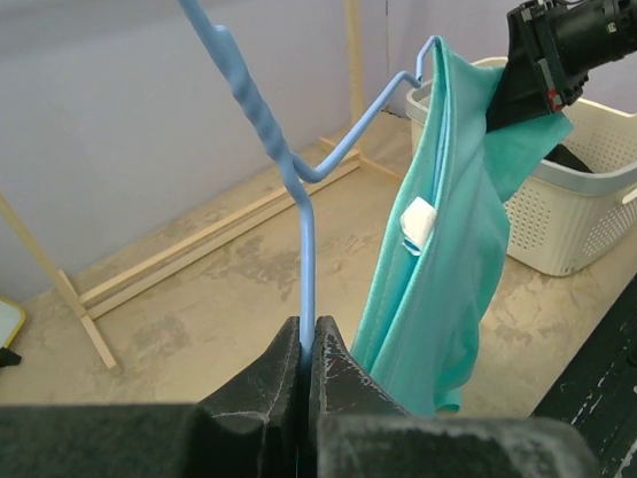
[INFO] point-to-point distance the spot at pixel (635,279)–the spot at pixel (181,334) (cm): 68.5
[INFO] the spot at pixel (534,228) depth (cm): 62.8
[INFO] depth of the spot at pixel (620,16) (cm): 34.9
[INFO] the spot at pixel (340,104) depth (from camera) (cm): 107.3
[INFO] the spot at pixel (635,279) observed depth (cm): 64.4
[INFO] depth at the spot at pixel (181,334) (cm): 67.0
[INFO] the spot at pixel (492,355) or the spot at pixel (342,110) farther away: spot at pixel (342,110)
